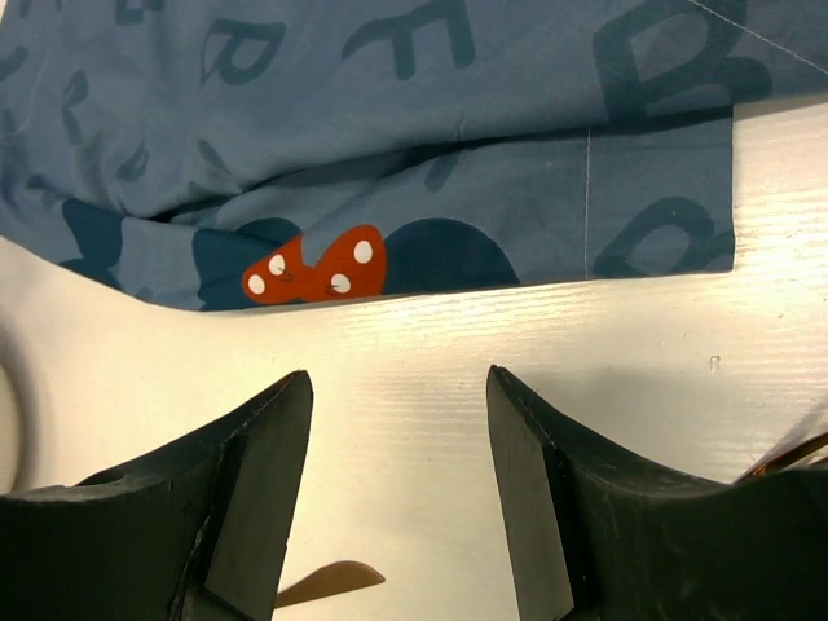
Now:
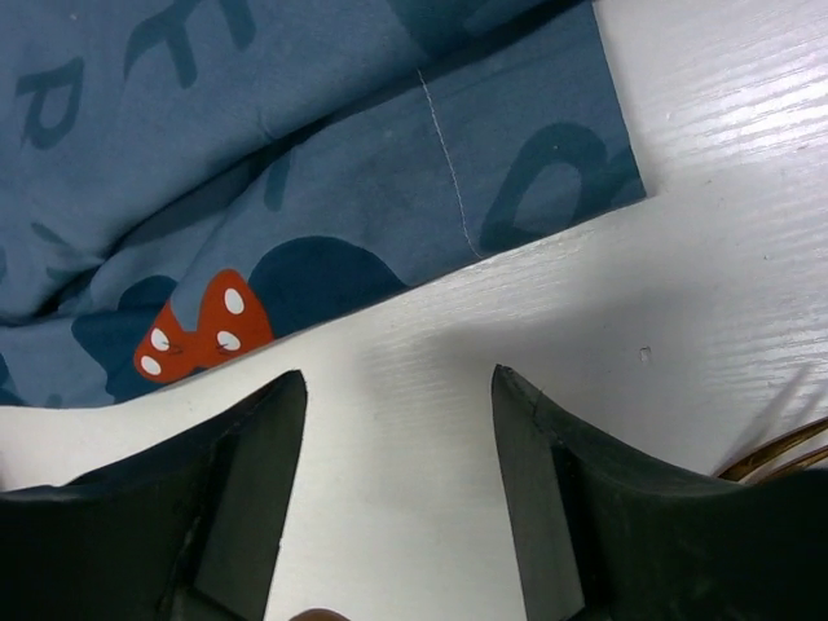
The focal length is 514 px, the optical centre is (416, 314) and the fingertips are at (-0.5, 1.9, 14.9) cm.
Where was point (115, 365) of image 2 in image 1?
[212, 278]
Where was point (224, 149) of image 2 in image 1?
[417, 135]
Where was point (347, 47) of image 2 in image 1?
[553, 93]
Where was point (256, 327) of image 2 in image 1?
[372, 279]
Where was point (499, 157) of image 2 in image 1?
[627, 208]
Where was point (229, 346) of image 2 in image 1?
[339, 288]
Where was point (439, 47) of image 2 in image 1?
[619, 115]
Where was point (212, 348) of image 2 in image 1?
[322, 286]
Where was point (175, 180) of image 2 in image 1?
[363, 145]
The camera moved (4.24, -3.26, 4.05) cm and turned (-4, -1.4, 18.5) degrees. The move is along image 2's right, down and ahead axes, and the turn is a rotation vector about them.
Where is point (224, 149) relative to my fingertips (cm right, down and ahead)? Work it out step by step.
Match in image 1: (417, 135)
Lens distortion: small
With the camera's turn undone = (417, 135) rotated by (4, 1.4, -18.5) degrees = (365, 102)
Shift in x = 365 - 224 = 141 px
Pixels from centre = 365 - 416 = -51 px
Depth = (focal length * move right - pixels from centre * move ahead) / shift = (514 * 4.24 - (-51) * 4.05) / 141 = (2179.36 - (-206.55)) / 141 = 2385.91 / 141 = 16.9 cm
Right of the camera = (x - centre x) * depth / focal length = (224 - 416) * 16.9 / 514 = -6.3 cm
Down from the camera = (y - centre y) * depth / focal length = (149 - 314) * 16.9 / 514 = -5.4 cm
From the fingertips = (right, down, depth) - fingertips = (-6.3, -5.4, 16.9) - (-0.5, 1.9, 14.9) = (-5.8, -7.3, 2.0) cm
Between the fingers? no
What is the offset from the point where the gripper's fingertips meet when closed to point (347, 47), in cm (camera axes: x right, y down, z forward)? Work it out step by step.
Match in image 1: (553, 93)
Lens distortion: small
With the camera's turn undone = (553, 93) rotated by (4, 1.4, -18.5) degrees = (485, 12)
Shift in x = 485 - 347 = 138 px
Pixels from centre = 485 - 416 = 69 px
Depth = (focal length * move right - pixels from centre * move ahead) / shift = (514 * 4.24 - 69 * 4.05) / 138 = (2179.36 - 279.45) / 138 = 1899.91 / 138 = 13.8 cm
Right of the camera = (x - centre x) * depth / focal length = (347 - 416) * 13.8 / 514 = -1.9 cm
Down from the camera = (y - centre y) * depth / focal length = (47 - 314) * 13.8 / 514 = -7.2 cm
From the fingertips = (right, down, depth) - fingertips = (-1.9, -7.2, 13.8) - (-0.5, 1.9, 14.9) = (-1.4, -9.1, -1.1) cm
Between the fingers? no
